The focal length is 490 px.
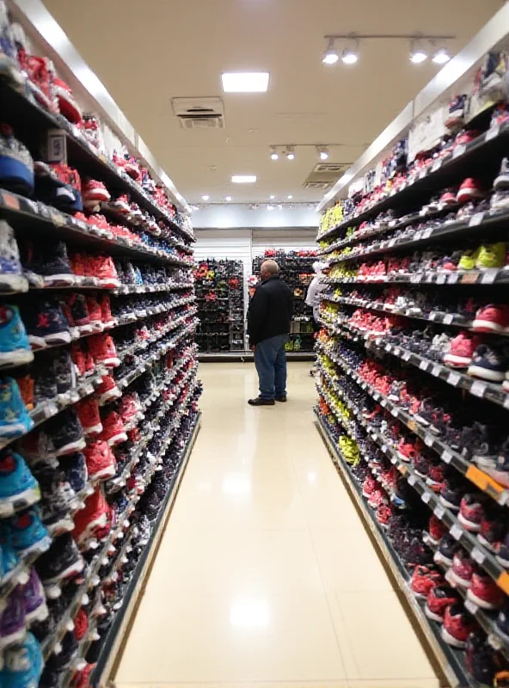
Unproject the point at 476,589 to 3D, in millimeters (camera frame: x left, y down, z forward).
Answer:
(-906, 1001, 1981)

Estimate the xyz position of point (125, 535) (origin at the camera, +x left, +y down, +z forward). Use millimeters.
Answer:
(768, 1136, 2885)

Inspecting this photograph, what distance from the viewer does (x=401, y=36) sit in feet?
13.7

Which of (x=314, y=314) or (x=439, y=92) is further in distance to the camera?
(x=314, y=314)

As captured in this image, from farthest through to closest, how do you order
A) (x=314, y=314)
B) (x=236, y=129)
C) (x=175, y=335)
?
(x=314, y=314) → (x=236, y=129) → (x=175, y=335)

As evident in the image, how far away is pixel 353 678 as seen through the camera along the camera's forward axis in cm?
225

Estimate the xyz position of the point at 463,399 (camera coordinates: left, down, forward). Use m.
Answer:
(-1.20, 0.32, 2.78)

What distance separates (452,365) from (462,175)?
46.4 inches

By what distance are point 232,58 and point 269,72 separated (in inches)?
17.6

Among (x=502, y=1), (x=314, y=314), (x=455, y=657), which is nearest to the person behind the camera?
(x=455, y=657)

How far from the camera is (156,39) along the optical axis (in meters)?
4.15

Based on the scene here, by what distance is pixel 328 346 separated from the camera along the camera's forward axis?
19.5ft

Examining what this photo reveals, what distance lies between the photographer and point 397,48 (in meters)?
4.38

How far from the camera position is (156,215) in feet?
14.7

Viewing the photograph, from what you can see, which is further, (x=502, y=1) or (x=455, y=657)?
(x=502, y=1)

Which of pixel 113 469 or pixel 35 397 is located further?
pixel 113 469

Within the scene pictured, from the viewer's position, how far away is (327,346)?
19.7 ft

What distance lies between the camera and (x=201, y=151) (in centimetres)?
724

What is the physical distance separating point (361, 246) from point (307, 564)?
109 inches

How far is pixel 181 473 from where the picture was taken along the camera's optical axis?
4.63 metres

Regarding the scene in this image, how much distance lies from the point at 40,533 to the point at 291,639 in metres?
1.58

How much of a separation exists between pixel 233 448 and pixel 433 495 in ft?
10.7

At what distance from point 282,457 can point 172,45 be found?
13.5 ft
